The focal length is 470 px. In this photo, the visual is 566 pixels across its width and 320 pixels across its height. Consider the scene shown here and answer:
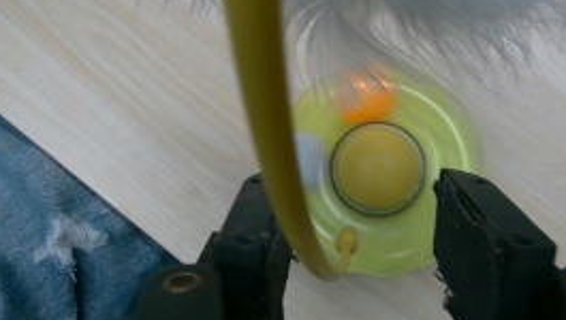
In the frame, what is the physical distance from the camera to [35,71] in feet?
0.853

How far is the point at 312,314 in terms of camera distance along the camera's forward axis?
0.232 m

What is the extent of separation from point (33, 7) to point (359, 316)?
0.237 metres

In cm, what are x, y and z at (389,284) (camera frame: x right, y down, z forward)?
(5.4, 6.3, 22.8)

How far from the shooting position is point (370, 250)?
0.589 feet

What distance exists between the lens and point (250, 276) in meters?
0.075

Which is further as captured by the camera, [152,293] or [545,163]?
[545,163]

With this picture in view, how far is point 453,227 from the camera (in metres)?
0.090

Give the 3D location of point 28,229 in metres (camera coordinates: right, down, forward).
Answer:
(-0.141, 0.039, 0.270)

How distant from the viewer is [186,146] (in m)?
0.246

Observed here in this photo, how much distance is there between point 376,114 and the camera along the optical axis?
18.0 cm

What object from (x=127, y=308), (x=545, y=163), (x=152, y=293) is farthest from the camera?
(x=127, y=308)

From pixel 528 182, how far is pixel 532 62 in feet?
0.199

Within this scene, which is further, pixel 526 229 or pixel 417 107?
pixel 417 107

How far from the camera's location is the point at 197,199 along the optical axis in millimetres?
244

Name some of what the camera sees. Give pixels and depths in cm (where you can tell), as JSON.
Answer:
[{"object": "toy", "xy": [385, 178], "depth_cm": 17.3}, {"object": "curved yellow stalk", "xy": [261, 82]}]

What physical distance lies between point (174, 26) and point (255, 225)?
196 millimetres

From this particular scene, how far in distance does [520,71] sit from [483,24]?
0.099 ft
